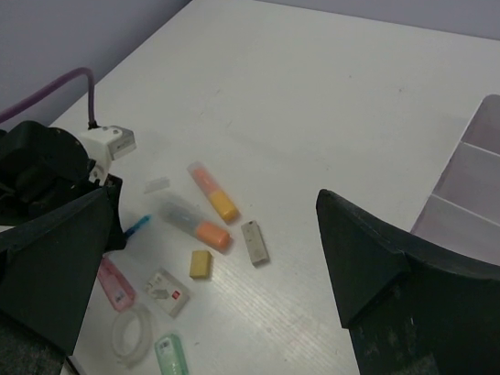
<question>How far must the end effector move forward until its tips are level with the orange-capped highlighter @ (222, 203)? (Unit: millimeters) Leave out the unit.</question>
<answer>177</answer>
